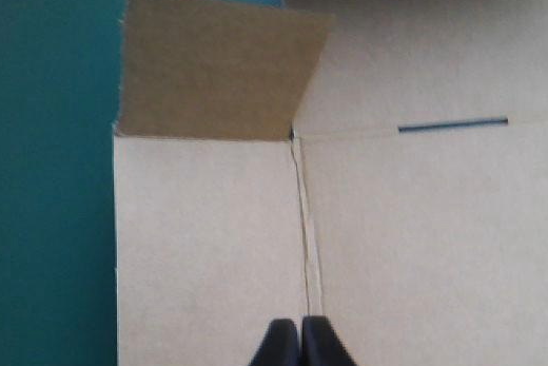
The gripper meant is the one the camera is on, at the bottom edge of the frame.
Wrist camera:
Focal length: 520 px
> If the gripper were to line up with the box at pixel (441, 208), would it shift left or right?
right
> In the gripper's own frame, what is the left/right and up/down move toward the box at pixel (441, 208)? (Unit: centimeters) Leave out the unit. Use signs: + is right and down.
[8.5, 2.8]
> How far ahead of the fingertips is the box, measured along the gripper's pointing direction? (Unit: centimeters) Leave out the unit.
18.1
